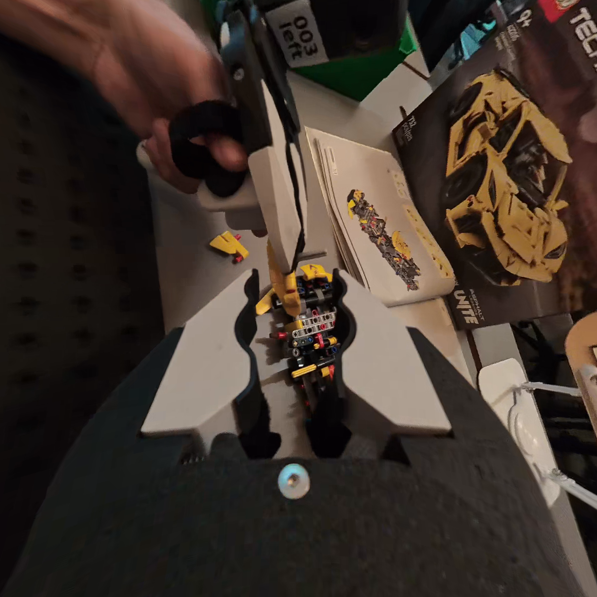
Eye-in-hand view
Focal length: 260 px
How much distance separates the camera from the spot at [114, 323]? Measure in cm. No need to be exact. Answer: approximately 18cm
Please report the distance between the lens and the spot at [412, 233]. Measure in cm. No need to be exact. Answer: approximately 41cm
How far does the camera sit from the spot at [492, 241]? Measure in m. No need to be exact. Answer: approximately 0.38m
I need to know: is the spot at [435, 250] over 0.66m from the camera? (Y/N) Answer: N
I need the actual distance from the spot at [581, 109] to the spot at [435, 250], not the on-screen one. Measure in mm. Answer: approximately 210mm
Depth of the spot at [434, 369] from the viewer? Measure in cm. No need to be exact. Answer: approximately 8cm
